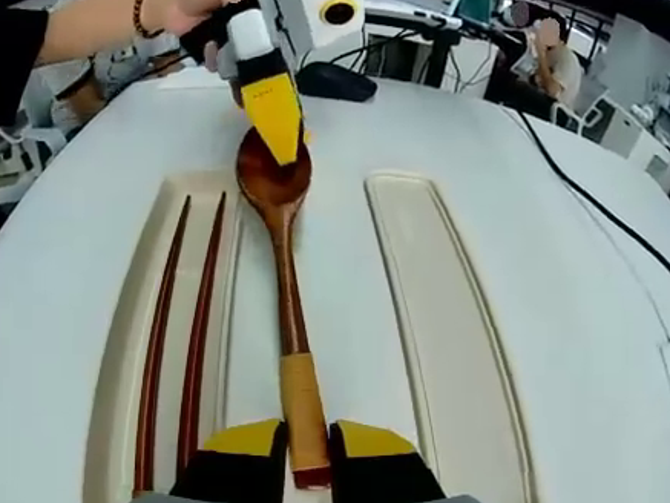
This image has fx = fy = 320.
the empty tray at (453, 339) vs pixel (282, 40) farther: Pixel (282, 40).
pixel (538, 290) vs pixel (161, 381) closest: Pixel (161, 381).
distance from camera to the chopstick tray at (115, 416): 10.1 cm.
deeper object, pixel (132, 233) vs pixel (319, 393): Pixel (132, 233).
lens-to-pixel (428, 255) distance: 19.1 cm.
